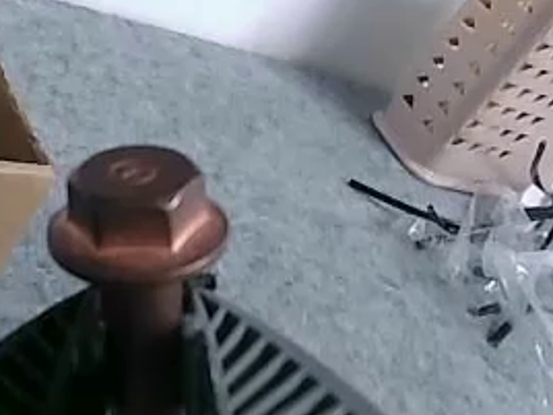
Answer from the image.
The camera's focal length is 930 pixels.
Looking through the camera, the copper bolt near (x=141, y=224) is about 11.1 centimetres away.
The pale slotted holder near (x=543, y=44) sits 57.3 centimetres from the camera.
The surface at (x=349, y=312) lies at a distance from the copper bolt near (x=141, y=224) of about 35.1 centimetres.
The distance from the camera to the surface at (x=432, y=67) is 62.8 centimetres.
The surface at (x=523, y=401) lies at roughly 48.8 centimetres from the camera.
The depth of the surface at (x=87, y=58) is 49.6 centimetres.
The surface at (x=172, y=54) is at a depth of 56.8 centimetres.
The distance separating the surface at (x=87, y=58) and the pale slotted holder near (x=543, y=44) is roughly 27.1 centimetres.
